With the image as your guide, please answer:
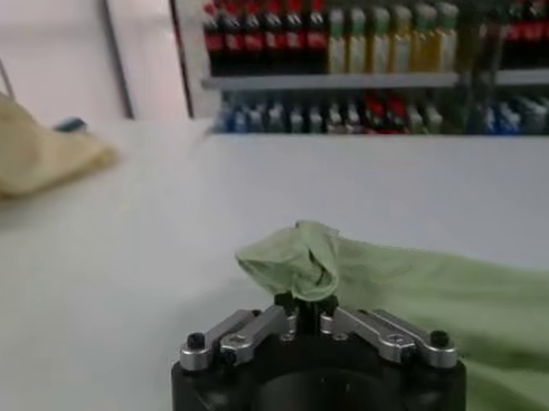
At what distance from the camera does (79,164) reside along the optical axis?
19.07 inches

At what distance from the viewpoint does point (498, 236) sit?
336 millimetres

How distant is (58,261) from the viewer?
339mm

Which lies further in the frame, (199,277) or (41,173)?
(41,173)

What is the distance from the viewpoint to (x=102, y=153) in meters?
0.507

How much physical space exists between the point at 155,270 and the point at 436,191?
1.011 feet

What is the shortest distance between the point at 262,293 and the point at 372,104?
4.067ft

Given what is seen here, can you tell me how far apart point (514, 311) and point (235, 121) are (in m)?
1.330

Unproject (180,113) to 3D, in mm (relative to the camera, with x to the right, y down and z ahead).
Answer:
(-557, -546, 2211)

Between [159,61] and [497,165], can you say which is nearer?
[497,165]

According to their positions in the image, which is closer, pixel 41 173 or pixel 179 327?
pixel 179 327

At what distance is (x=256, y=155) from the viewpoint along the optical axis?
52.1cm

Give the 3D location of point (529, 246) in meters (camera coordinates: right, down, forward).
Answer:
(0.227, 0.036, 0.320)

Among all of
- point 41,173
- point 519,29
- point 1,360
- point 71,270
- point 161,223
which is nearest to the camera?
point 1,360

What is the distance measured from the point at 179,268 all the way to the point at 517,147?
0.471 m

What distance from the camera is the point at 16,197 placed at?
1.467 feet

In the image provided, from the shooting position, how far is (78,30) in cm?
196.6

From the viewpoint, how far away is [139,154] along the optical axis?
21.47 inches

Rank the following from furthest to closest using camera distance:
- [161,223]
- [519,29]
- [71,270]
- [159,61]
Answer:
1. [159,61]
2. [519,29]
3. [161,223]
4. [71,270]

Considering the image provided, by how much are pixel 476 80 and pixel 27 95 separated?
7.611ft

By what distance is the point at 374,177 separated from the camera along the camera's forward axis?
0.448 meters

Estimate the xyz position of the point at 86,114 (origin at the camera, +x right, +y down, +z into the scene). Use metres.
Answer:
(-1.105, -0.535, 2.194)

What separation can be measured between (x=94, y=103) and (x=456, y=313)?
233.4 centimetres
